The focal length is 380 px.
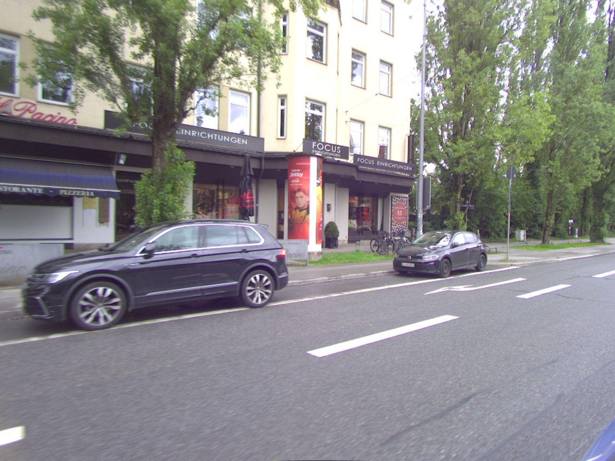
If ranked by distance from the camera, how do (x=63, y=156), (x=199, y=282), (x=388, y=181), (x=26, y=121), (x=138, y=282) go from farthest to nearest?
(x=388, y=181) > (x=63, y=156) > (x=26, y=121) > (x=199, y=282) > (x=138, y=282)

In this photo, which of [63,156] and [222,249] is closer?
[222,249]

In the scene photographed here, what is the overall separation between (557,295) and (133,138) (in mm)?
15418

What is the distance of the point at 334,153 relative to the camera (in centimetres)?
2029

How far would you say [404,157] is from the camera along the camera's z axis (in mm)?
27018

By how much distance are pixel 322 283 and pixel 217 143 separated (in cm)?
1037

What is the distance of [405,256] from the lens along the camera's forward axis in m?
11.9

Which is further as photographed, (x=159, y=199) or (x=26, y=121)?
(x=26, y=121)

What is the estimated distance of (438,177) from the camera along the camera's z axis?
36.4 m

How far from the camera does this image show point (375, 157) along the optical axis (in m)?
23.8

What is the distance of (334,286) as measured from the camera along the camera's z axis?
983 cm

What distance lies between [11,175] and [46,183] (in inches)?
43.6

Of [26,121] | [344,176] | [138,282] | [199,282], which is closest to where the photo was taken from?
[138,282]

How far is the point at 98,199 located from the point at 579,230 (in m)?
53.5

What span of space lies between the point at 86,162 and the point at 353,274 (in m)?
11.6

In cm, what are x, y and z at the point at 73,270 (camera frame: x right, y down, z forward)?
(-336, 55, 565)

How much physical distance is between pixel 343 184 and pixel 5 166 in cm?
1622

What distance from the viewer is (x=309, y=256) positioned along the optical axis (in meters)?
14.9

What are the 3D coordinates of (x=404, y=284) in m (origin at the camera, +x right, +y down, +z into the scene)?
(2.60, 1.37, 10.12)

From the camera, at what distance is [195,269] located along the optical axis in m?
6.59

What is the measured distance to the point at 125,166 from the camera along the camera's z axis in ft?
54.9

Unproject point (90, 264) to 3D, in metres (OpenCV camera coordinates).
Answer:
(-3.17, 0.49, 5.74)

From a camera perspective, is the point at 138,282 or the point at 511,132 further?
the point at 511,132
